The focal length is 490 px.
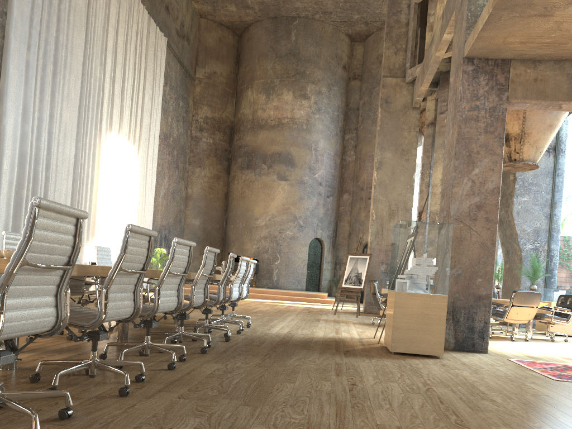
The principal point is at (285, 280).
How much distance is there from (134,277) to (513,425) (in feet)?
8.29

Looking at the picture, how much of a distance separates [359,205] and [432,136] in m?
7.03

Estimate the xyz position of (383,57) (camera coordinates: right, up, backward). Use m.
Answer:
(2.69, 6.14, -13.52)

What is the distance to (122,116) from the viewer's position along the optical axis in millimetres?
13891

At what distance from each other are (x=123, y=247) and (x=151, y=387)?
95 cm

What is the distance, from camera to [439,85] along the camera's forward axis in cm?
1261

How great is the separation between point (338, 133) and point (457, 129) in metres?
15.4

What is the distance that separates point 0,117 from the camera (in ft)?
30.2

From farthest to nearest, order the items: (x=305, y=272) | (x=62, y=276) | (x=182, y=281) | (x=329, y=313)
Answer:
(x=305, y=272), (x=329, y=313), (x=182, y=281), (x=62, y=276)

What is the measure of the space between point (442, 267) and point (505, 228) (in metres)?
40.9

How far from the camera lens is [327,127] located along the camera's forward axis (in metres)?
20.7

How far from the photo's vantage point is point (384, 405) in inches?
126

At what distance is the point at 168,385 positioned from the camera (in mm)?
3272

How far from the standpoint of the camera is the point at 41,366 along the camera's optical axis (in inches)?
121

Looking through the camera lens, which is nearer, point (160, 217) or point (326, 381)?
point (326, 381)

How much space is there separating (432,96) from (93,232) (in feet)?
33.5

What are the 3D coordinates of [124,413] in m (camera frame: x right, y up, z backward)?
(-0.85, -0.70, -2.57)

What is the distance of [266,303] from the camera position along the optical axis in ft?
49.2

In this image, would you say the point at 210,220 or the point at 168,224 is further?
the point at 210,220

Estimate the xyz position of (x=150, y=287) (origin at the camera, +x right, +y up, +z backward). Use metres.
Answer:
(-4.85, -0.25, -17.56)

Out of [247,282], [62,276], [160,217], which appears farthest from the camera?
[160,217]

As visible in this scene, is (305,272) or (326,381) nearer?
(326,381)

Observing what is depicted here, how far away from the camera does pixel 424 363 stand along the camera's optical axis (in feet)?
16.7
